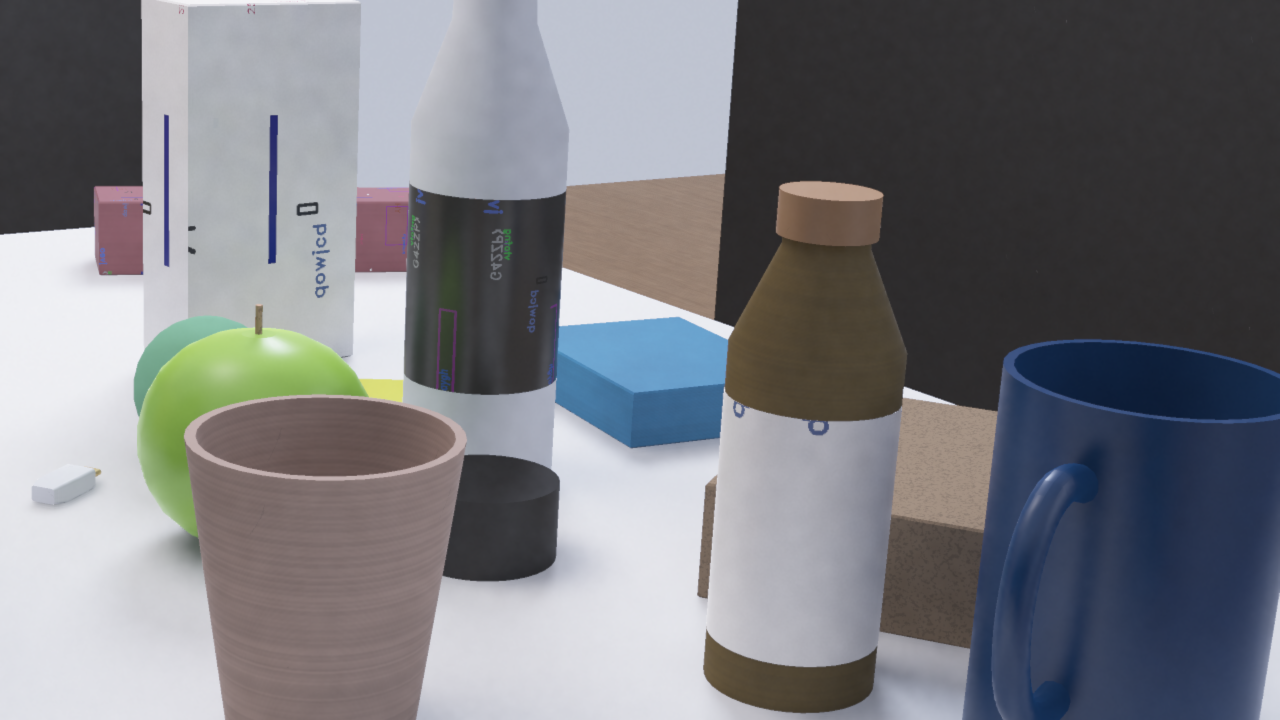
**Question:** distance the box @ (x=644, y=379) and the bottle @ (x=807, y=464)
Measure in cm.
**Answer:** About 27.5 cm

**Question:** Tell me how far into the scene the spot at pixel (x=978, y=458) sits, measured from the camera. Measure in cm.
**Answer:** About 68.8 cm

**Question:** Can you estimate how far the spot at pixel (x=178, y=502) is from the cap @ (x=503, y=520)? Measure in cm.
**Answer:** About 10.8 cm

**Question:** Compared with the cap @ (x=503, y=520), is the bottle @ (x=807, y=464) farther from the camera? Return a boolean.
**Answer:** False

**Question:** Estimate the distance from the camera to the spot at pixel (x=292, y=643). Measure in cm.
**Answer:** About 50.8 cm

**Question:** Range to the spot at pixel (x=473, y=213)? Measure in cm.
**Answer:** About 71.1 cm

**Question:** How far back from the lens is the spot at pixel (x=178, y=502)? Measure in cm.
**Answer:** About 64.3 cm

